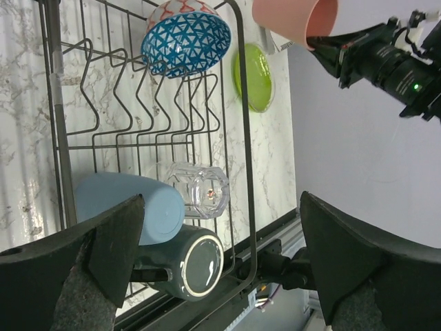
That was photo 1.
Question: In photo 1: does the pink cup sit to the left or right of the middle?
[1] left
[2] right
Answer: 2

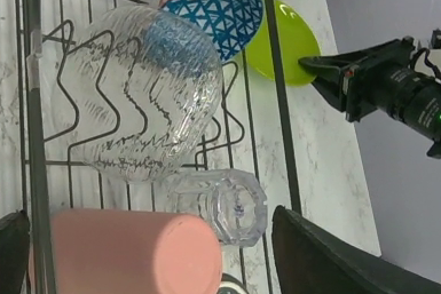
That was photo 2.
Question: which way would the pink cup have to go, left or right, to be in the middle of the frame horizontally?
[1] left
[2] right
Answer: 2

